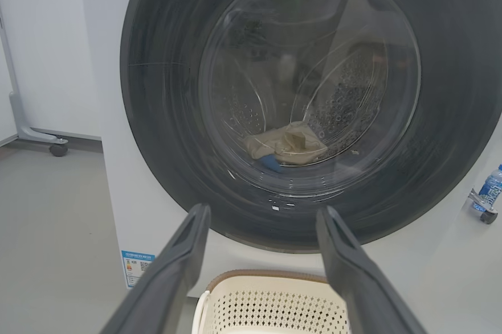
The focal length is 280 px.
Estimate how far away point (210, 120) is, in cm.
40.8
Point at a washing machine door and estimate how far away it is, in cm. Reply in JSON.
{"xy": [159, 89], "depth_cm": 35.8}
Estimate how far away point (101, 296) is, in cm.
57.4
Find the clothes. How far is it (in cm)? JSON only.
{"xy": [290, 145], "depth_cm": 49.8}
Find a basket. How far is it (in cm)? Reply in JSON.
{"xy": [267, 310], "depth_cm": 54.0}
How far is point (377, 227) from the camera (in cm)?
41.0
